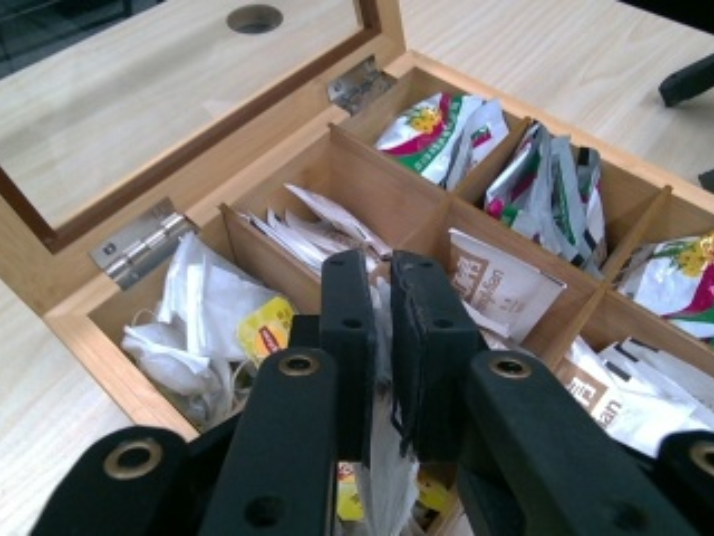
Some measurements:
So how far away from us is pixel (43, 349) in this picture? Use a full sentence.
From the look of it, pixel (43, 349) is 24.4 cm from the camera.

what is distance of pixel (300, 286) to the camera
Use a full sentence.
The depth of pixel (300, 286) is 19.7 cm.

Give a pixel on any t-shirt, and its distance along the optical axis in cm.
The camera can't see the t-shirt from here.

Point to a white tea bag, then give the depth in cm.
(380, 470), 9.4 cm

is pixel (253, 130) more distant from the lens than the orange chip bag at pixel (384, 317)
This image doesn't seem to have an orange chip bag in it.

